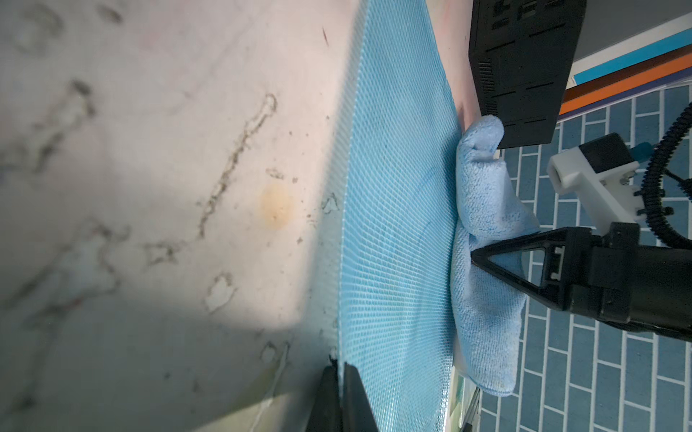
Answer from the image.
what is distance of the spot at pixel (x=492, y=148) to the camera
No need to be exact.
21 cm
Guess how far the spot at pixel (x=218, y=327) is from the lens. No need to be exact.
6 cm
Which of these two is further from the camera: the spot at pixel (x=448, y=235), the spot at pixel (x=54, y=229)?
the spot at pixel (x=448, y=235)
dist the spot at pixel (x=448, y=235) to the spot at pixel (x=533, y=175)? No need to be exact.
60 cm
